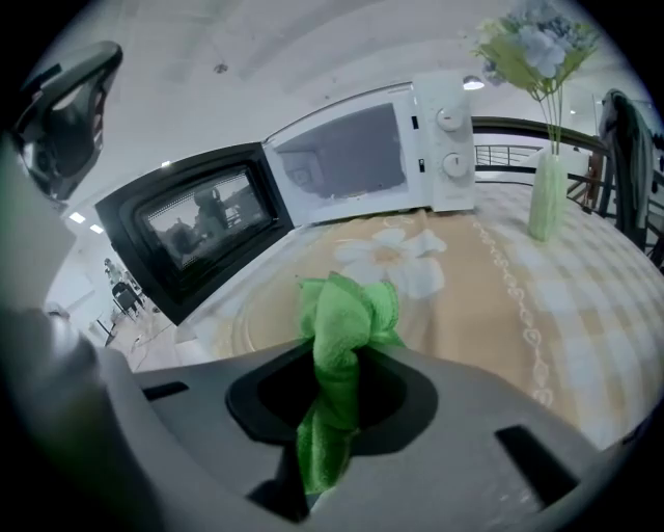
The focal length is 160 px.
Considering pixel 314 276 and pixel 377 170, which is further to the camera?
pixel 377 170

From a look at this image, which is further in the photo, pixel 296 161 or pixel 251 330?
pixel 296 161

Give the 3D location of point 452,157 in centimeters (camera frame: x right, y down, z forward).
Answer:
(19.6, -16.9, 18.9)

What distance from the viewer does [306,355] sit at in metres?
0.082

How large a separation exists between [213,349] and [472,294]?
29.6cm

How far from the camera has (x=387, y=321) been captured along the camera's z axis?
0.103 m

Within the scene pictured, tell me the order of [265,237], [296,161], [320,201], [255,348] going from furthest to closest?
[320,201]
[296,161]
[265,237]
[255,348]

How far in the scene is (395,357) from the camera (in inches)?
2.76

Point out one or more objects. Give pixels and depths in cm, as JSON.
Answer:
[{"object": "green cloth", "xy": [337, 334], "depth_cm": 8.8}]

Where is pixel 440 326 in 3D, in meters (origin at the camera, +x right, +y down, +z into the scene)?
(0.089, 0.055, 0.109)

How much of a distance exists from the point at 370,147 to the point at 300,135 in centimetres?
22.4

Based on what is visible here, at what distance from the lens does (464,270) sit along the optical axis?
147 millimetres

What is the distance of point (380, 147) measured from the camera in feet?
1.250

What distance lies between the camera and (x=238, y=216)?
30.1 cm

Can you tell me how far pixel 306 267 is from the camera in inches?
9.74

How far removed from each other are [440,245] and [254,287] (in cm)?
29.5

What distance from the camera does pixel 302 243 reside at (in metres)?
0.343

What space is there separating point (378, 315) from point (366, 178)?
47.5 cm
